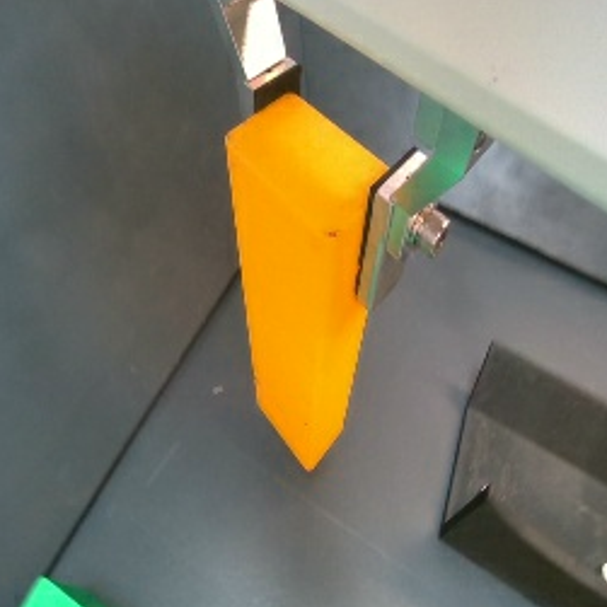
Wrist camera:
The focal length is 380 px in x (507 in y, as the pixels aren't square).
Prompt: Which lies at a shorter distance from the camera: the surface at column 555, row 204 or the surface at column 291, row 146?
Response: surface at column 291, row 146

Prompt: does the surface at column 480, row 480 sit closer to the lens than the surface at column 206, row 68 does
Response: Yes.

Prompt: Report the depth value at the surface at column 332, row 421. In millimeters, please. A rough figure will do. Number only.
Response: 218

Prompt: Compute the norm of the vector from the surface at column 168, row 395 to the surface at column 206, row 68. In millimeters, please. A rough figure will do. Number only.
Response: 207

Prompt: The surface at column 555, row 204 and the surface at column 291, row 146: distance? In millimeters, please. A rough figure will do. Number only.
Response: 321

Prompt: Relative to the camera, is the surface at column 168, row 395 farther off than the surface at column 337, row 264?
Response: Yes.

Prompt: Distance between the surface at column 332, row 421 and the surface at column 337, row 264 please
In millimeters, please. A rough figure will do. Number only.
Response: 112

